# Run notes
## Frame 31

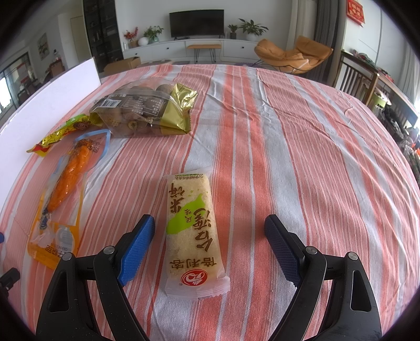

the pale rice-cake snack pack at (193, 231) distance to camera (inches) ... 4.1
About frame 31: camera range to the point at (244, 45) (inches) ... 72.2
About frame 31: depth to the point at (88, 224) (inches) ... 4.6
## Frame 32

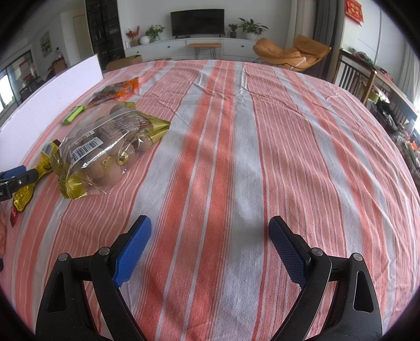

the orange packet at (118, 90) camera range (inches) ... 10.7
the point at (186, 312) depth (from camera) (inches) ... 3.1
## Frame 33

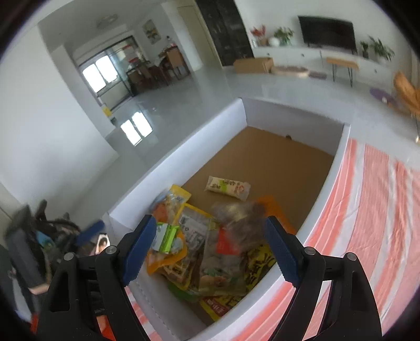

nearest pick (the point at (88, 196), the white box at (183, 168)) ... white box at (183, 168)
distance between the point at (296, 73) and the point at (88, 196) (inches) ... 136.0
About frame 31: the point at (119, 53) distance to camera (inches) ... 82.2
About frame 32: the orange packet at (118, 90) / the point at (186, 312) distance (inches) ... 14.9
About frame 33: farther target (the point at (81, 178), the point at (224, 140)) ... point at (81, 178)
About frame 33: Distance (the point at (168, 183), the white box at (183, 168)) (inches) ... 2.0
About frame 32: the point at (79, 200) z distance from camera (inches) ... 5.2
